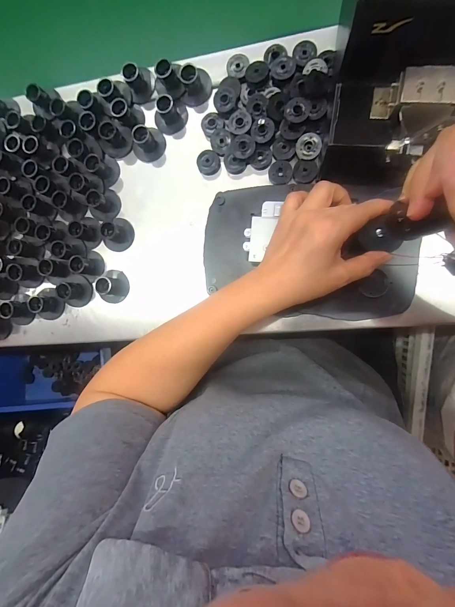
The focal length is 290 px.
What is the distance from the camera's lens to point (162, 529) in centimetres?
17.3

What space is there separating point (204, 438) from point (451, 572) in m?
0.17

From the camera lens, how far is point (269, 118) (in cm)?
32.1

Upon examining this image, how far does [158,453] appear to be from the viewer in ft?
0.77

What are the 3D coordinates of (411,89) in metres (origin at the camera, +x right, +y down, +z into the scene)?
(0.139, -0.162, 0.217)

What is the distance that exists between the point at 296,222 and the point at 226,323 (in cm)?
11.4

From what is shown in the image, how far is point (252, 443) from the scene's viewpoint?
238 mm

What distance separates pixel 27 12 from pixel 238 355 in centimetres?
71.9

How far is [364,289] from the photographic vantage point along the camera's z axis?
30.9cm

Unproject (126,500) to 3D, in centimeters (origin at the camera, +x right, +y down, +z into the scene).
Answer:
(-6.8, 13.2, 19.2)

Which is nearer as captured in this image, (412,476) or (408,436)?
(412,476)

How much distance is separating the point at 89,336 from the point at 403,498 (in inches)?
15.55

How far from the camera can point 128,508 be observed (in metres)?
0.19

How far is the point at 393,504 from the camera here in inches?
7.90

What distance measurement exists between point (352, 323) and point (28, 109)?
20.22 inches

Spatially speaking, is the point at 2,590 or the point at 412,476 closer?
the point at 2,590

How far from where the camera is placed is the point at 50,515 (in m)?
0.18

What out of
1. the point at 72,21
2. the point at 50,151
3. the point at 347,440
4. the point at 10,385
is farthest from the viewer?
the point at 10,385

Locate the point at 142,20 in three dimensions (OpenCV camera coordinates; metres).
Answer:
(-0.181, -0.601, 0.611)

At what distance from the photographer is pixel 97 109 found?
356mm

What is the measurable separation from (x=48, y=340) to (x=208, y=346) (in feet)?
0.79

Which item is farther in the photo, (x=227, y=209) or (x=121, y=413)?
(x=227, y=209)

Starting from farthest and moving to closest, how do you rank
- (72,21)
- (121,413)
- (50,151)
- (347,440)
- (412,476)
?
(72,21) → (50,151) → (121,413) → (347,440) → (412,476)
